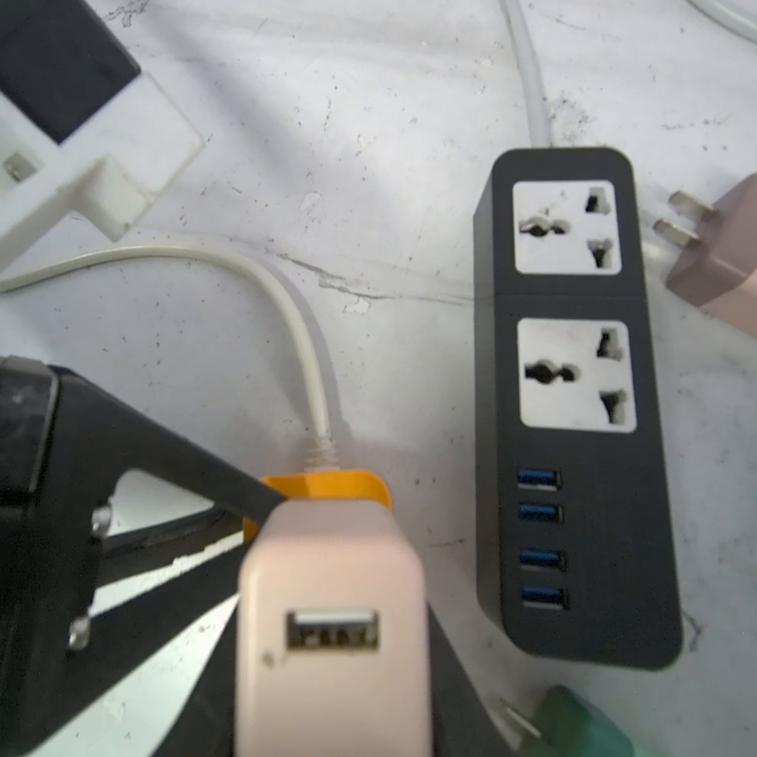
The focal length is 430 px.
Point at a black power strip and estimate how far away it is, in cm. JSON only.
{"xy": [576, 393], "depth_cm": 13.6}
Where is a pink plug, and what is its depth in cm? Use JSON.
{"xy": [332, 624], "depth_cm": 5.8}
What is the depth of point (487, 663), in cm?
14.8
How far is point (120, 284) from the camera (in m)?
0.203
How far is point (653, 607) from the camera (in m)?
0.120
